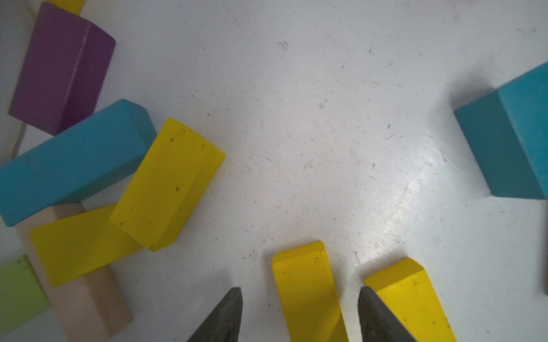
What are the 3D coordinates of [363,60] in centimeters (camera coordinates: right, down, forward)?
(4.1, -6.4, 10.8)

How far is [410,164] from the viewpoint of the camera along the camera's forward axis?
10.8cm

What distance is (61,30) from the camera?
10.4cm

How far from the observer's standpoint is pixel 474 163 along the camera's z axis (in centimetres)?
10.5

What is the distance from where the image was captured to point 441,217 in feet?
0.35

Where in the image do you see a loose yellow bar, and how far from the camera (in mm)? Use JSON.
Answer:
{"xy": [299, 266], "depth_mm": 96}

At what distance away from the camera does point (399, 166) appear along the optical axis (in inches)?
4.25

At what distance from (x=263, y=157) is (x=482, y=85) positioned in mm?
125

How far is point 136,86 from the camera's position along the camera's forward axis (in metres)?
0.12

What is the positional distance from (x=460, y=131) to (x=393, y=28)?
64 mm

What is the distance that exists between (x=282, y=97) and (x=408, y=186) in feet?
0.28

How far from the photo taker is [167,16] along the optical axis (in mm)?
114

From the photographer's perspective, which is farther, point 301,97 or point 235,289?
point 301,97

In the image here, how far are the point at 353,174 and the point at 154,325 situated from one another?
0.15 m

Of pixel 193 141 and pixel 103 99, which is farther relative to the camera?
pixel 103 99

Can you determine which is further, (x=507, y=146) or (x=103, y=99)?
(x=103, y=99)

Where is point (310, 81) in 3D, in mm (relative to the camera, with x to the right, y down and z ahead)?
(12, -55, 110)

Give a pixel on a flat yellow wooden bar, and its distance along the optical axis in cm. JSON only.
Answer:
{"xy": [310, 302], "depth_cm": 9.6}

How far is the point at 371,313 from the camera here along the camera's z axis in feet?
0.25
